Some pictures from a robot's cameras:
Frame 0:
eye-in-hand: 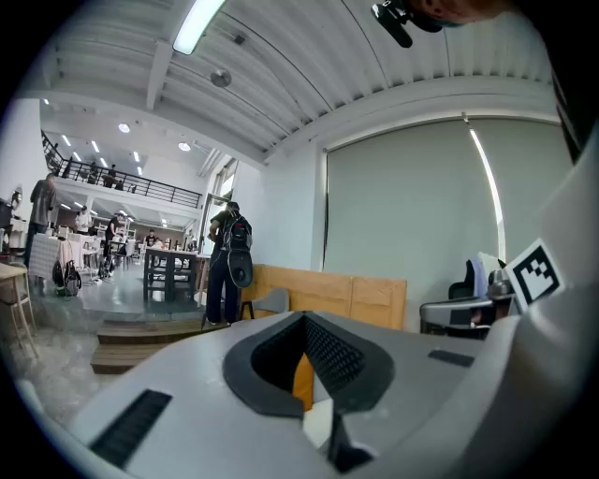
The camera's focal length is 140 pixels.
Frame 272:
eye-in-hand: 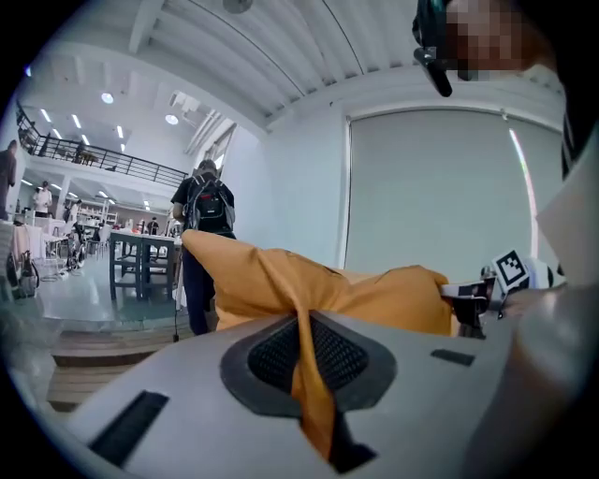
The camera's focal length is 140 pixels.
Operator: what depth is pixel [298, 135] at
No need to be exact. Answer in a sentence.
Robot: Measured from the camera, pixel [298, 135] is 1.4 m away.
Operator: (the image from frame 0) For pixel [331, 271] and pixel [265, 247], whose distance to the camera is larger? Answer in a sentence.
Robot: Checking pixel [331, 271] against pixel [265, 247], the farther from the camera turns out to be pixel [265, 247].
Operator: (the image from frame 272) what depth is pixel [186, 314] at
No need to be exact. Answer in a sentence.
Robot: Pixel [186, 314] sits 1.1 m from the camera.
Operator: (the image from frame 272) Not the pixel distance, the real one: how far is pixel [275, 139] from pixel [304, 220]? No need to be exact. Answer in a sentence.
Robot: The distance of pixel [275, 139] from pixel [304, 220] is about 1.2 m.
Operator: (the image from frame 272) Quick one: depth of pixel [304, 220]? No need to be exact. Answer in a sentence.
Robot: The camera depth at pixel [304, 220] is 1.2 m.
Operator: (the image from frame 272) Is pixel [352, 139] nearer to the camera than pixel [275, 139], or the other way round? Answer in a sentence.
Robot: Comparing how far pixel [275, 139] and pixel [352, 139] are from the camera, the nearer is pixel [352, 139].
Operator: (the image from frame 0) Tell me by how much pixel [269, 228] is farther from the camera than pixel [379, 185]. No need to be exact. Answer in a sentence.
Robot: Along the optical axis, pixel [269, 228] is offset behind pixel [379, 185] by 0.7 m.
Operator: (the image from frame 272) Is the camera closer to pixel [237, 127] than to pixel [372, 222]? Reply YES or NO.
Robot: NO
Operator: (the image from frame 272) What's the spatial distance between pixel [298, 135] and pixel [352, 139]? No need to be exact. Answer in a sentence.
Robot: The segment joining pixel [298, 135] and pixel [352, 139] has a length of 0.6 m.
